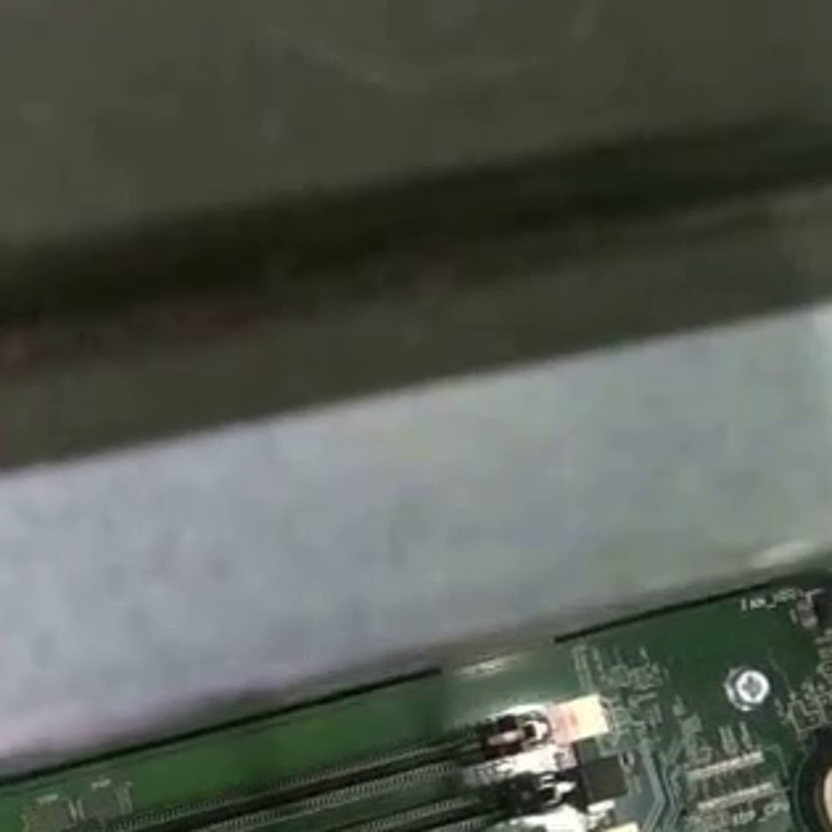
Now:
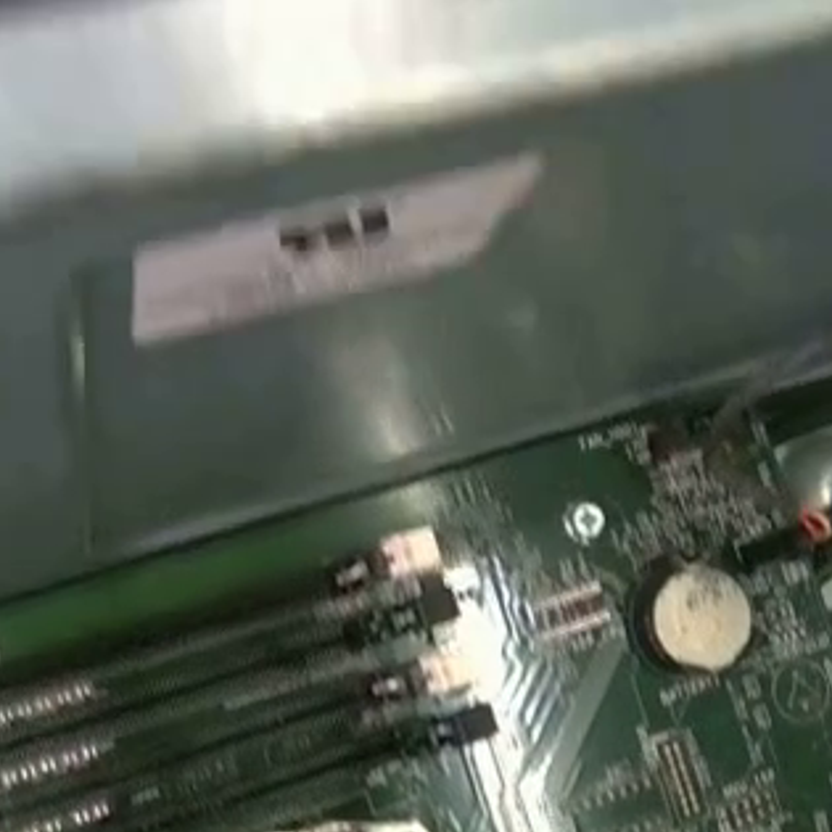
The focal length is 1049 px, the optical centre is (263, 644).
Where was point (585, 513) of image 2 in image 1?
[748, 680]
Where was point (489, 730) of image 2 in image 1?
out of view
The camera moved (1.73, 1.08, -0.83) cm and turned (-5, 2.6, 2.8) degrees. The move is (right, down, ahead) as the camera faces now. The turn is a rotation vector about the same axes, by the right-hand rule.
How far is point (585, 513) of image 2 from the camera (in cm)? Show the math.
Match in image 1: (748, 680)
Lens distortion: small
Corrected for the turn = (748, 680) rotated by (5, -2.6, -2.8) degrees = (691, 566)
Shift in x = 691 − 585 = 106 px
Pixels from centre = 691 − 263 = 428 px
Depth = (focal length × move right − pixels from centre × move ahead) / shift = (1049 × 1.73 − 428 × (-0.83)) / 106 = (1814.77 − (-355.24)) / 106 = 2170.01 / 106 = 20.5 cm
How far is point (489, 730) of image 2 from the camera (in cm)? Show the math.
Match in image 1: out of view, so can't triangulate
Depth ≈ 17.5 cm
